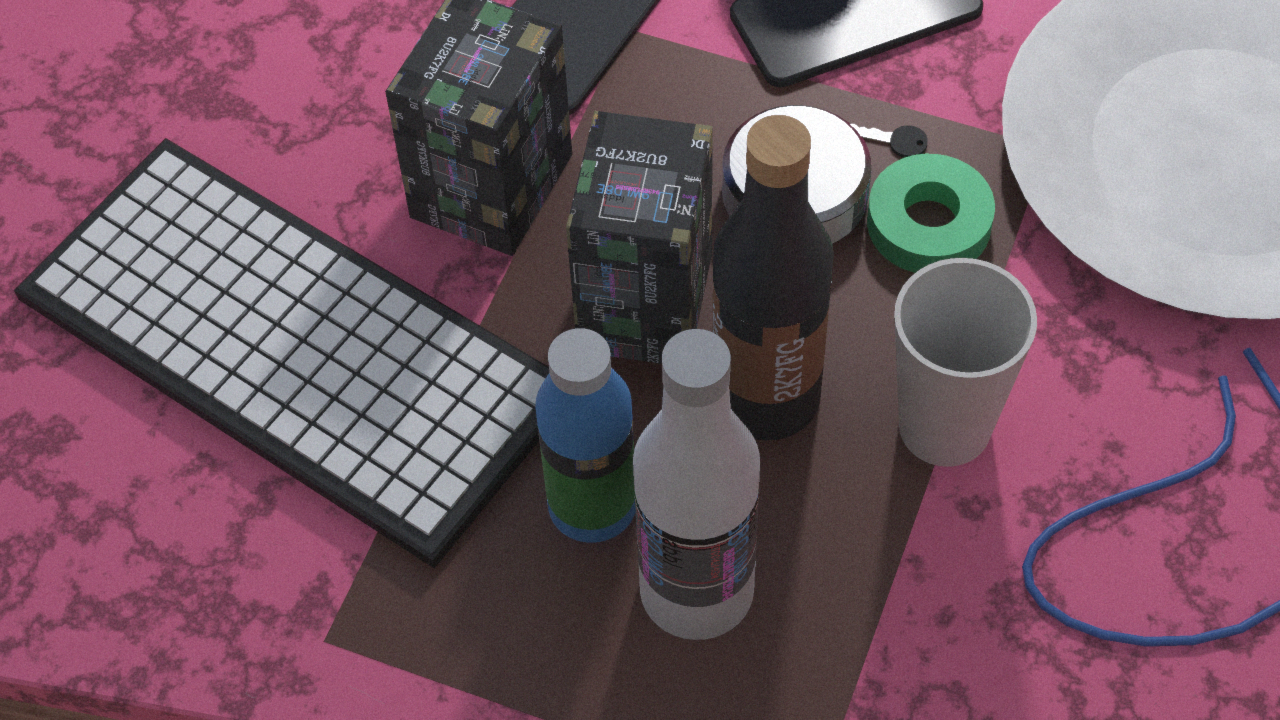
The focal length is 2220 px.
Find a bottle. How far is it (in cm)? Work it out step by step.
Pixel: (586, 439)
Opposite edges: (539, 440), (632, 430)
Size in pixels = √((632 - 539)² + (440 - 430)²) = 94 px
Actual size ≈ 4.7 cm
Depth = focal length · actual size / size in pixels = 2220 · 4.7 / 94 = 111.0 cm
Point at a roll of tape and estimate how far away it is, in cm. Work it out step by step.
Pixel: (941, 188)
Opposite edges: (867, 224), (992, 196)
Size in pixels = √((992 - 867)² + (224 - 196)²) = 128 px
Actual size ≈ 7.4 cm
Depth = focal length · actual size / size in pixels = 2220 · 7.4 / 128 = 128.3 cm
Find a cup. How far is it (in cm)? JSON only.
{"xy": [960, 337], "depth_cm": 118.5}
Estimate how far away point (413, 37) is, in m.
1.366
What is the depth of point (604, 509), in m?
1.153
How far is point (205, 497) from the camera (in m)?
1.203
